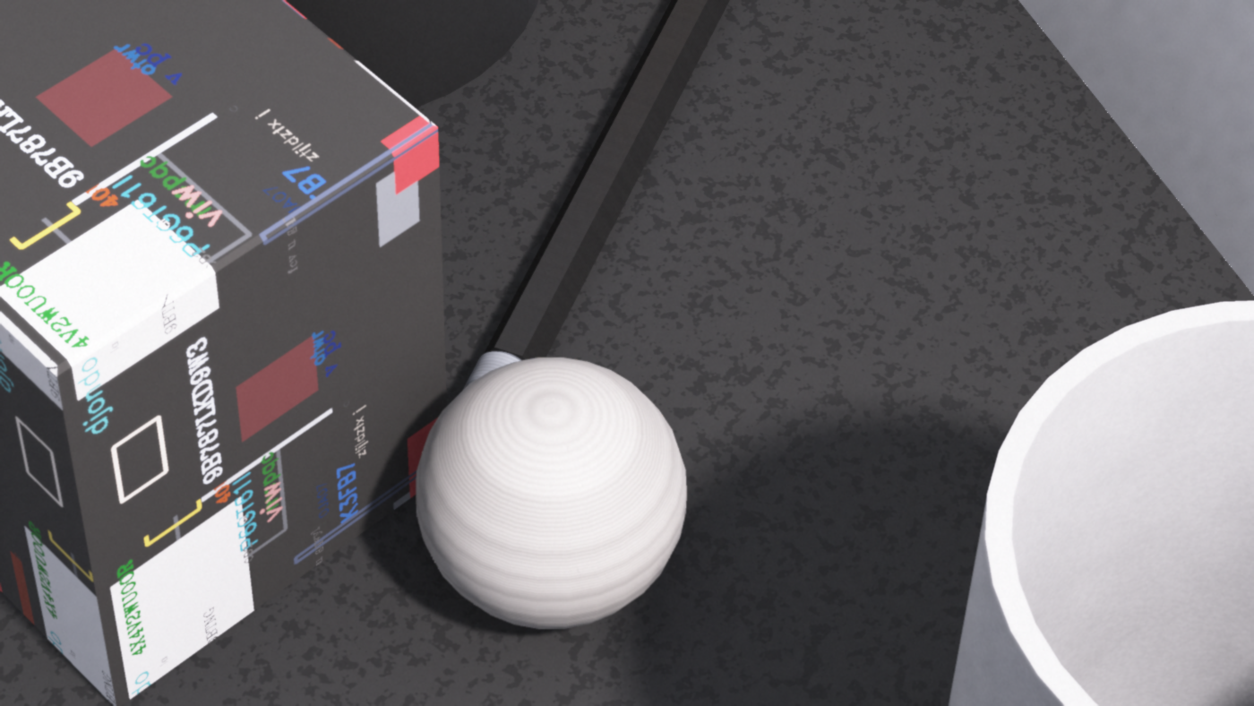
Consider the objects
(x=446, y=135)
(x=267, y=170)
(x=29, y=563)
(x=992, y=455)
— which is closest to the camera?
(x=267, y=170)

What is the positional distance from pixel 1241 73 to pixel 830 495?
93mm

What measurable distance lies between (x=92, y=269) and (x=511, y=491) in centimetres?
7.0

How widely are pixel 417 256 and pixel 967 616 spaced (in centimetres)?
10.6

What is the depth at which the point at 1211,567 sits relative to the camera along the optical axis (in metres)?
0.442

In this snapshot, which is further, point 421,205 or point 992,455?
point 992,455

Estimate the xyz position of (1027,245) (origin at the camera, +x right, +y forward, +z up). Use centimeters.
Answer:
(6.6, 53.9, 1.8)

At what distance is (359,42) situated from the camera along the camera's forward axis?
53.9cm

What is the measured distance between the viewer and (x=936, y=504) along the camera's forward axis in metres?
0.505

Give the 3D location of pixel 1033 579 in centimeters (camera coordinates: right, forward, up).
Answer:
(5.3, 42.4, -2.9)

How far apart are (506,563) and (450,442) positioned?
0.020 m

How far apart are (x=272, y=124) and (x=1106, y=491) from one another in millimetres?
122

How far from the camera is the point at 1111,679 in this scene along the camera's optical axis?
46.1 cm

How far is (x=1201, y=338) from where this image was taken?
40.2cm

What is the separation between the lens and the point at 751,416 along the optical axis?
0.515 metres

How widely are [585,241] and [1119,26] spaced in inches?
3.83

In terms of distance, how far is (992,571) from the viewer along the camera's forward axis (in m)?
0.376

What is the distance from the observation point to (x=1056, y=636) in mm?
444

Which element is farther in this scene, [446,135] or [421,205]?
[446,135]

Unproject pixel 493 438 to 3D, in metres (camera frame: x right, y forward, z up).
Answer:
(-0.019, 0.464, -0.012)

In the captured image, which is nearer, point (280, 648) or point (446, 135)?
point (280, 648)

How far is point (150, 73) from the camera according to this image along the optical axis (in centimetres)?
44.9

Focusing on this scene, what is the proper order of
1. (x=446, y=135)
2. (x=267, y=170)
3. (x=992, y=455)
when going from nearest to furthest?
(x=267, y=170)
(x=992, y=455)
(x=446, y=135)
